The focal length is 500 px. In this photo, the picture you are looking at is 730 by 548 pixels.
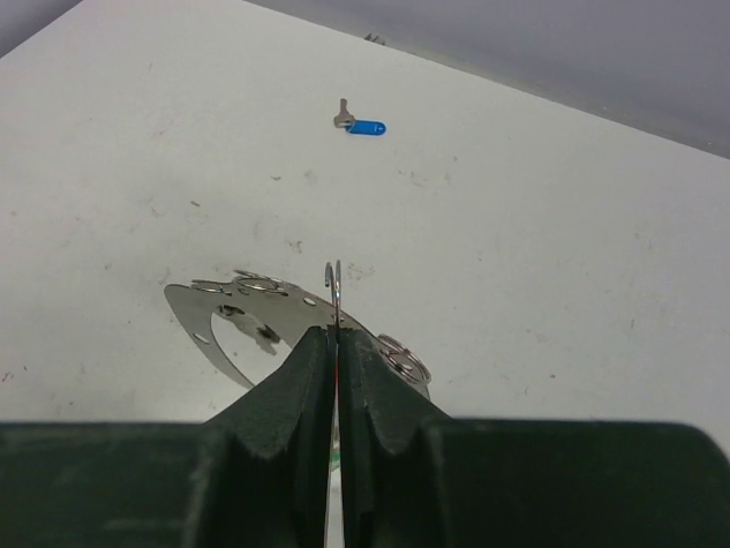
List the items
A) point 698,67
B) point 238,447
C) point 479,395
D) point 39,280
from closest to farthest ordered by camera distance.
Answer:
point 238,447, point 479,395, point 39,280, point 698,67

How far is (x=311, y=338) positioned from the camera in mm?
127

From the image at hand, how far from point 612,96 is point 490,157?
20.3 cm

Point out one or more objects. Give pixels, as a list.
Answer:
- thin ring (332,286)
- hoop (241,325)

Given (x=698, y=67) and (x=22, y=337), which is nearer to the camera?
(x=22, y=337)

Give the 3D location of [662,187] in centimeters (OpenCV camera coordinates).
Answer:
(33.6, -9.8, 57.5)

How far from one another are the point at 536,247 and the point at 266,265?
276mm

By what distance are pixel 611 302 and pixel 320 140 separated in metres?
0.36

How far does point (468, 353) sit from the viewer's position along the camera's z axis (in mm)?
455

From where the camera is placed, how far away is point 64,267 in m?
0.48

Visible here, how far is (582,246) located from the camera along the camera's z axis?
0.53m

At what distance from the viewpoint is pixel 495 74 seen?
0.68 metres

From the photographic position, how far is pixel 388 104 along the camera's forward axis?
63.2cm

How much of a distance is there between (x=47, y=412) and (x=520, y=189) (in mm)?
512

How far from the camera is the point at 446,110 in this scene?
2.068 feet

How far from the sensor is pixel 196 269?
0.49 meters

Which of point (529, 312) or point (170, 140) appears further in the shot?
point (170, 140)

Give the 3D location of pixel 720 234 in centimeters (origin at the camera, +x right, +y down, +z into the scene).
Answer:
(37.7, -4.2, 54.1)
